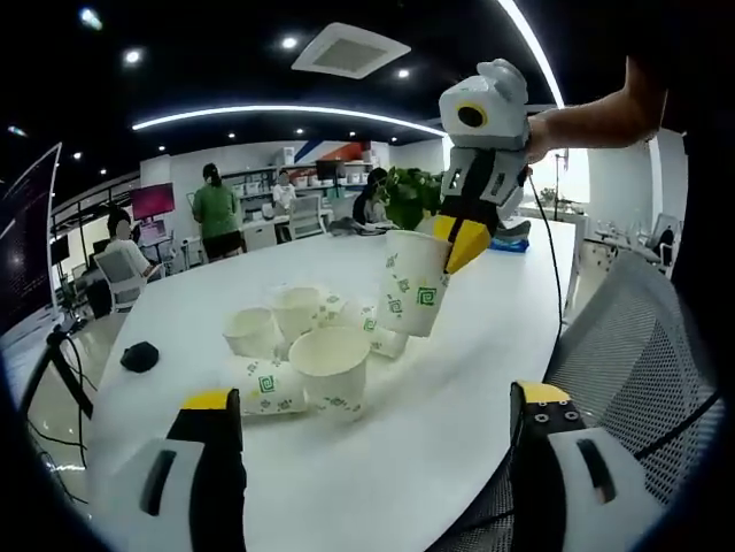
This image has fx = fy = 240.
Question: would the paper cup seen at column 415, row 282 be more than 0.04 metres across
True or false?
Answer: true

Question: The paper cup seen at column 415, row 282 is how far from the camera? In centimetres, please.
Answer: That's 19.5 centimetres.

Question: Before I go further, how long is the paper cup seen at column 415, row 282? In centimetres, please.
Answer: 8.5 centimetres.

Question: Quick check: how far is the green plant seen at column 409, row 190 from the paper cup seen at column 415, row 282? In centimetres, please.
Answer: Approximately 70.4 centimetres.

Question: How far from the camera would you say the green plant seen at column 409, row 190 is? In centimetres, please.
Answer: Somewhere near 82.2 centimetres.

